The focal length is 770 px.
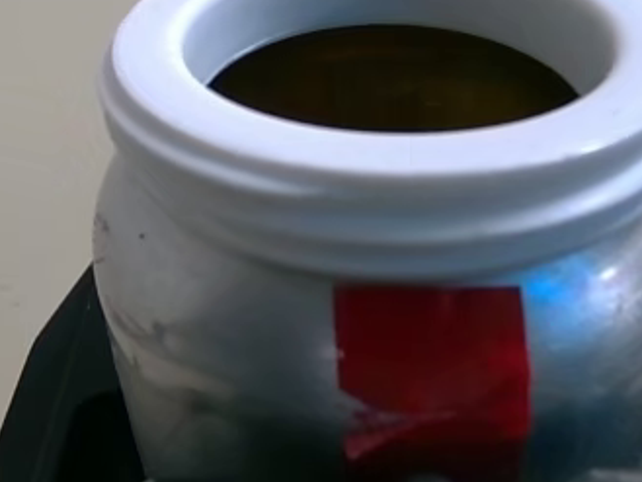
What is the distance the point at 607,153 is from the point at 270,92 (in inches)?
1.82

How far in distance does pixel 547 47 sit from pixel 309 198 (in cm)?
4.4

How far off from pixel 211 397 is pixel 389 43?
50 millimetres

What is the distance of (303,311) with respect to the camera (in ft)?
0.22

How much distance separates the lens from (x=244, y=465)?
0.234 ft

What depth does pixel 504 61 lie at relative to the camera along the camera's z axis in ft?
0.30

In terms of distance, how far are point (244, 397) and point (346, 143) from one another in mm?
24

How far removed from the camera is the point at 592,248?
2.72 inches

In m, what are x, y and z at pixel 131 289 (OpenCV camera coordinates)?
(-0.018, 0.005, 0.073)

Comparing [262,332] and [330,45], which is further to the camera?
[330,45]

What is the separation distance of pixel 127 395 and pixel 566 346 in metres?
0.04

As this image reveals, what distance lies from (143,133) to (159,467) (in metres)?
0.03

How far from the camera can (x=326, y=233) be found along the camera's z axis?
6.2 cm

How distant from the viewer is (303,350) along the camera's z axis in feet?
0.22

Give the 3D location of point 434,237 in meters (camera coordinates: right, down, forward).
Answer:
(0.009, 0.000, 0.062)

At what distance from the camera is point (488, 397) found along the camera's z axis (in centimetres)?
6.6

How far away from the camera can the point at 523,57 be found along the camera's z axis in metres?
0.09

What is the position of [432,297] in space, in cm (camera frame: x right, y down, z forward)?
(1.0, 0.5, 6.6)

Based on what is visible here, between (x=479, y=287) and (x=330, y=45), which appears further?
(x=330, y=45)

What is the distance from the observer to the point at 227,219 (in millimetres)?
64
